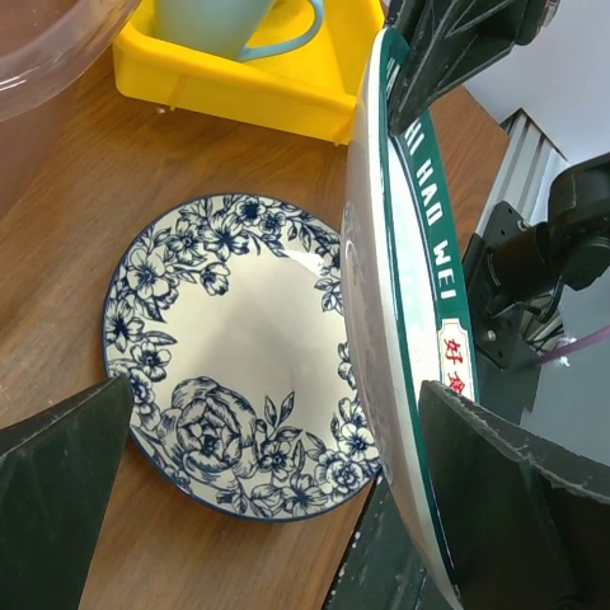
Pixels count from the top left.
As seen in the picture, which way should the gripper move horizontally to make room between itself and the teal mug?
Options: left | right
right
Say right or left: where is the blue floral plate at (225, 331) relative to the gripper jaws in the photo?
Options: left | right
left
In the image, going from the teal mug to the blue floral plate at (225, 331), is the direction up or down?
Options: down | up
down
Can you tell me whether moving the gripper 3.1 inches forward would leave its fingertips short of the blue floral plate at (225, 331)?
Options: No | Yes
Yes
